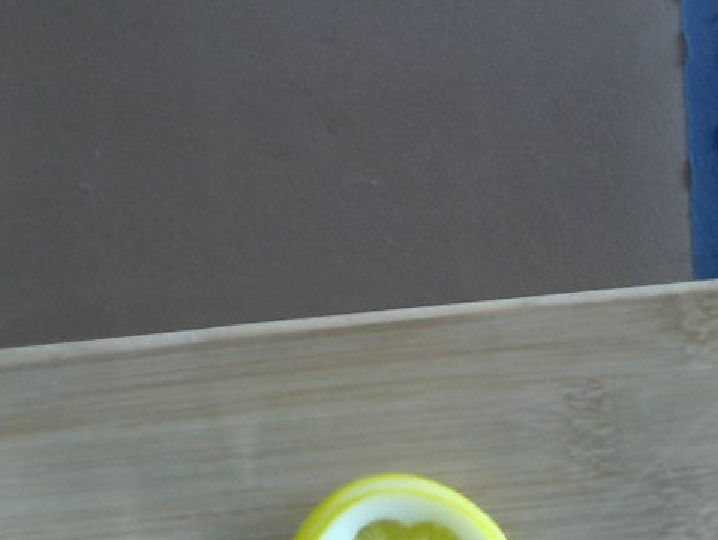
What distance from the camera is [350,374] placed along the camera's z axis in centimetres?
16.5

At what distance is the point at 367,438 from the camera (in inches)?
6.51

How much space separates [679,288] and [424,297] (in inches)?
2.42

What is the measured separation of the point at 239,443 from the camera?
165 millimetres

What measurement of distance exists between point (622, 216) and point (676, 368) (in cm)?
4.2

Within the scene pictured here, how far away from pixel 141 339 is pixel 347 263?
2.19 inches

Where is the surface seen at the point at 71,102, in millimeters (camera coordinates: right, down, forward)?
(-77, -45, 184)

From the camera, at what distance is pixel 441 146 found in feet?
0.605

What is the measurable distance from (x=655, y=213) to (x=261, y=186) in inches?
4.12

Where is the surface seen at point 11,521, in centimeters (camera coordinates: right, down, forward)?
(-8.3, 6.0, 16.5)

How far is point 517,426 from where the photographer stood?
0.543 ft

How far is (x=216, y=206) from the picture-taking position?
184mm

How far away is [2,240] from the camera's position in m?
0.184

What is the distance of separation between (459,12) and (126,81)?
0.299 feet

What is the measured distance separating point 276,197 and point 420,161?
4.0cm

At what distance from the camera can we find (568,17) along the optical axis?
184 millimetres

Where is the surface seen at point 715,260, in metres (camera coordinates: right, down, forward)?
(0.094, -0.003, 0.185)

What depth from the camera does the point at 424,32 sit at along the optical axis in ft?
0.604
